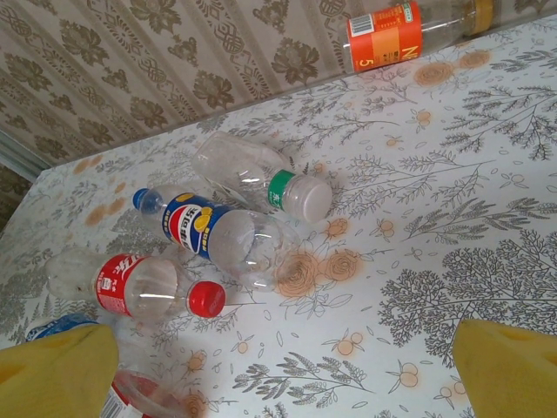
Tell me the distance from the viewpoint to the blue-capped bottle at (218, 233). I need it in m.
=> 0.292 m
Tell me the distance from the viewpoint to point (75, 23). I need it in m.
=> 0.468 m
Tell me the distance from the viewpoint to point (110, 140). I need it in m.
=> 0.666 m
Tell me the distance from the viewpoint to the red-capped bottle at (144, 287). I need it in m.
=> 0.306 m
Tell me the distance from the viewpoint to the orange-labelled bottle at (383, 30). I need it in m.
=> 0.365 m
